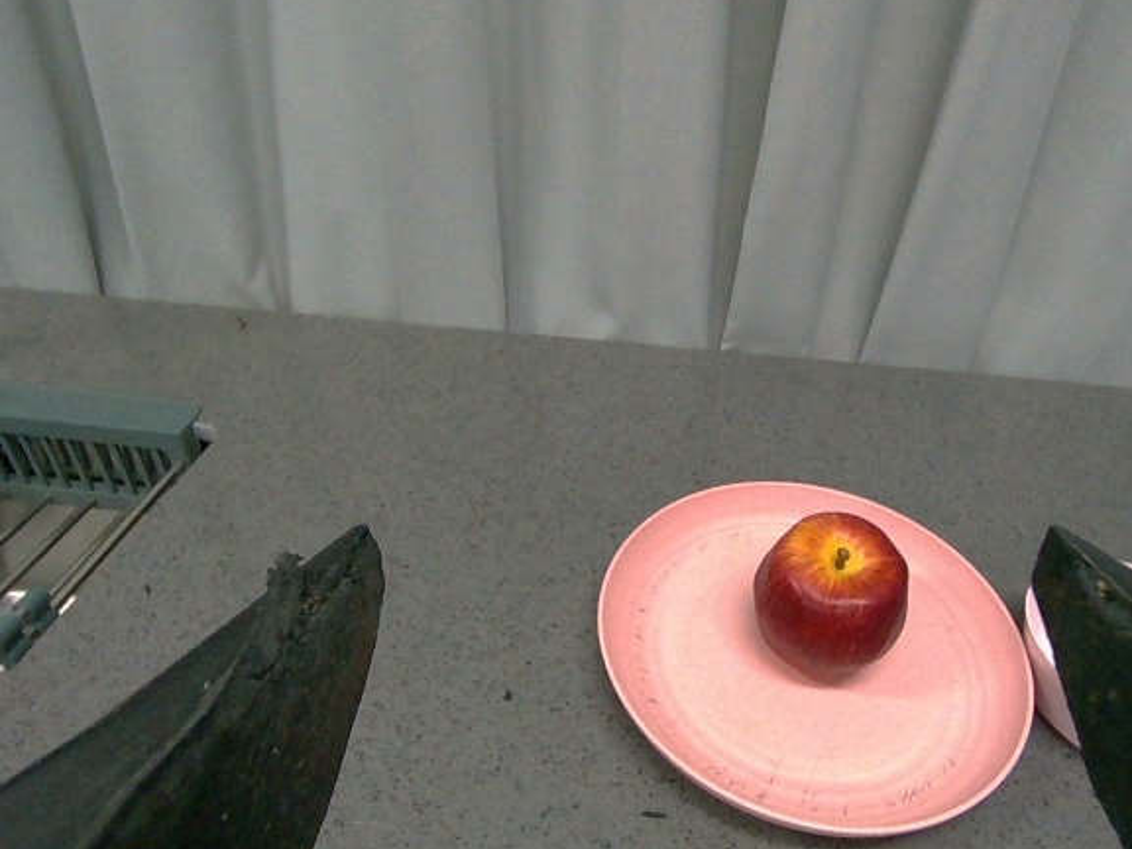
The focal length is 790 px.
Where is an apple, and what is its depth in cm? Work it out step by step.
Pixel: (832, 578)
Opposite edges: (775, 653), (889, 539)
Size in the image = sqrt((889 - 775)^2 + (653 - 539)^2) = 161 px
True size: about 8.3 cm
Depth = focal length * true size / size in the image = 790 * 8.3 / 161 = 40.7 cm
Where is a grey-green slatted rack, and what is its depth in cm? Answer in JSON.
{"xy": [89, 456], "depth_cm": 61.5}
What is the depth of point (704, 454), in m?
0.592
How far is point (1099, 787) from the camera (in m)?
0.089
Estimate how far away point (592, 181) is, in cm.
66.5
